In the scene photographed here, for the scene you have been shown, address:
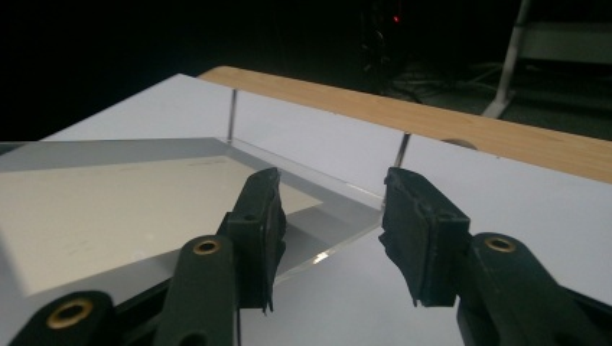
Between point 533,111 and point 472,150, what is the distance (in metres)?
1.473

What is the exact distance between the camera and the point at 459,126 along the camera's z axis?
1.286 ft

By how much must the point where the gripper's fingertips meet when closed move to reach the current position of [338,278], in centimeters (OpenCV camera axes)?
(1.6, 7.3, 12.3)

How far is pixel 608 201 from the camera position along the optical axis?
254mm

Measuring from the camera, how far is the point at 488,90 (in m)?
1.652

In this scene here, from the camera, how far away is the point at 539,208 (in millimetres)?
258

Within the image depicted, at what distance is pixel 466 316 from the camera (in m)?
0.066

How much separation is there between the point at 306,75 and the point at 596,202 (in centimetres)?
146.0

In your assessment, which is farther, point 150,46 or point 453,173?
point 150,46

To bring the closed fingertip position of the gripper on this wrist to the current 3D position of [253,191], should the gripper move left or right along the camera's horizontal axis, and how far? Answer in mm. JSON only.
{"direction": "left", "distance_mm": 23}

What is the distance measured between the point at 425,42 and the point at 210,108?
1.615 meters

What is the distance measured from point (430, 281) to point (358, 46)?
1.706 meters

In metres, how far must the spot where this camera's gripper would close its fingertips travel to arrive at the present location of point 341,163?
0.230

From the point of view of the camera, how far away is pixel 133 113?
52.5cm

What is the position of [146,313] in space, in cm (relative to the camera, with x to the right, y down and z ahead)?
(-3.2, 2.8, 6.2)

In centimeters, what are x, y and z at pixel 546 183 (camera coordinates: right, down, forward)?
(21.4, 1.0, 27.6)

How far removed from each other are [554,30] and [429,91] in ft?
1.925

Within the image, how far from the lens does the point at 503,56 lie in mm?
1691

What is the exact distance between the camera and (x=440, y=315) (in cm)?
20.4

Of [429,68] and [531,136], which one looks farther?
[429,68]

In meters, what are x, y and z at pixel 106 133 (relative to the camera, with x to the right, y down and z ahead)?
(-0.310, -0.061, 0.485)

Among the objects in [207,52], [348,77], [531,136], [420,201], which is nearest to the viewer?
[420,201]

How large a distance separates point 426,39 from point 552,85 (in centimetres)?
68.1

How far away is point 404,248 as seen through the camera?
0.085 metres

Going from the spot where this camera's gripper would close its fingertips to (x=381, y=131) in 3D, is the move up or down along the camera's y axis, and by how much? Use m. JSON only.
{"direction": "up", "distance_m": 0.055}

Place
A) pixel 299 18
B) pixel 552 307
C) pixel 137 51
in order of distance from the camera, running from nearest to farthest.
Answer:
pixel 552 307 < pixel 137 51 < pixel 299 18

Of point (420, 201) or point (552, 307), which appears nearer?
point (552, 307)
